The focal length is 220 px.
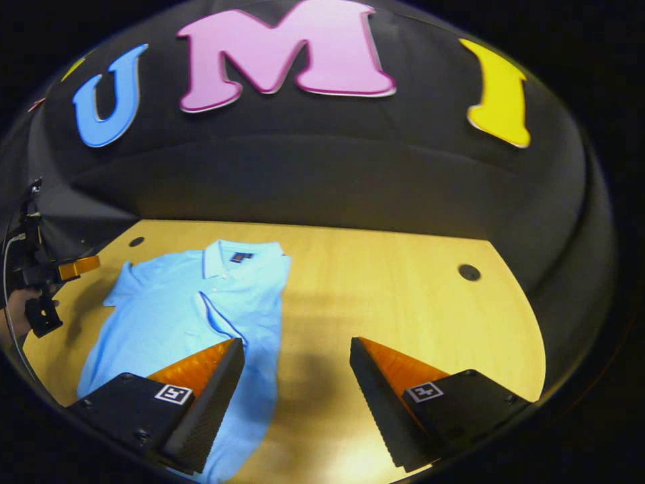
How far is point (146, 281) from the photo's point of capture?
324mm

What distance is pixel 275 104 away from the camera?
0.904 feet

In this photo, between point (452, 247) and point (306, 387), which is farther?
point (452, 247)

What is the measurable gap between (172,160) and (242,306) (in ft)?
1.23

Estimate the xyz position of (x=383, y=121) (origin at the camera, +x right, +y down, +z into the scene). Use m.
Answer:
(0.107, -0.221, 0.291)

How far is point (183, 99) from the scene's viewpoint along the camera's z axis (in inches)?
9.52

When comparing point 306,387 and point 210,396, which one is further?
point 306,387

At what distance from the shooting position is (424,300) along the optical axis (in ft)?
1.00

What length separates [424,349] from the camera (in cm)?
22.7

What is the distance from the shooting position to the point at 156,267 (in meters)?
0.37

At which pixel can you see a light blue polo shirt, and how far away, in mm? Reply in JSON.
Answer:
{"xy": [179, 309], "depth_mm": 280}

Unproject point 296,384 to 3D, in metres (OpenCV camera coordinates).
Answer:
(-0.023, 0.187, 0.197)

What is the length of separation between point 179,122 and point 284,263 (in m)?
0.38

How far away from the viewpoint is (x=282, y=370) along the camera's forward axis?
0.21 meters

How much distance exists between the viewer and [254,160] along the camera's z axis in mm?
364

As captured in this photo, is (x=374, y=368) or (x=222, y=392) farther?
(x=374, y=368)

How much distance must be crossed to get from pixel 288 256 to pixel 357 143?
0.27 m

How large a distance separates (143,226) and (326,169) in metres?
0.61
